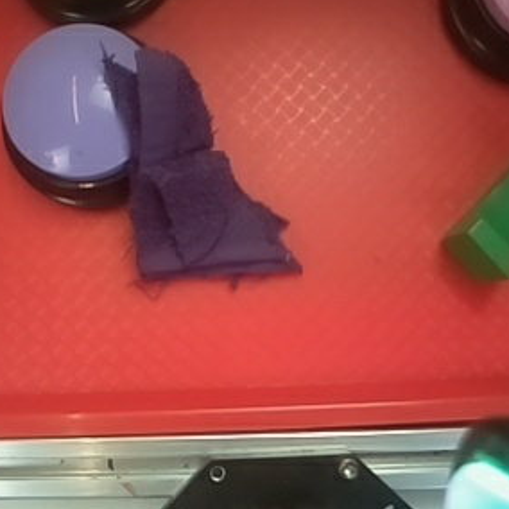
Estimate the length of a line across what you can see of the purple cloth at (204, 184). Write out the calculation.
Real size: about 9.6 cm
Edges: (185, 65), (220, 277)
Size in the image = sqrt((220 - 185)^2 + (277 - 65)^2) = 215 px
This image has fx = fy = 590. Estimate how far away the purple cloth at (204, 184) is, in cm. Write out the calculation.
Depth = focal length * real size / size in the image = 590 * 9.6 / 215 = 26.3 cm
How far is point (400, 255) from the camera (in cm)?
29.0
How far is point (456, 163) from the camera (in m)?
0.292
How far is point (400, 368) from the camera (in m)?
0.288
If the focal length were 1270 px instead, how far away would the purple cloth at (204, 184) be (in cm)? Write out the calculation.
Depth = focal length * real size / size in the image = 1270 * 9.6 / 215 = 56.7 cm
